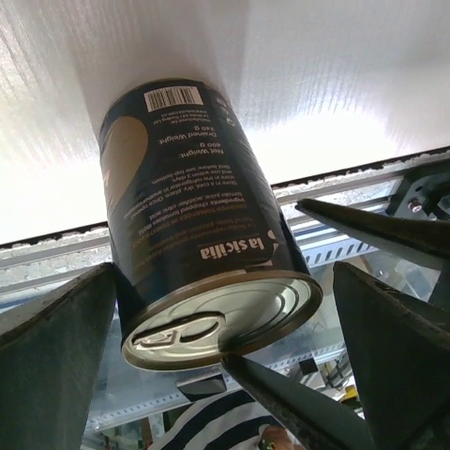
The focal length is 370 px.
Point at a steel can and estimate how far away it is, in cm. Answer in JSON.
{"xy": [215, 281], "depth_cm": 10.7}
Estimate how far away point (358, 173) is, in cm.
26.2
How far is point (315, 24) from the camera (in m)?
0.165
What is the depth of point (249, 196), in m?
0.130
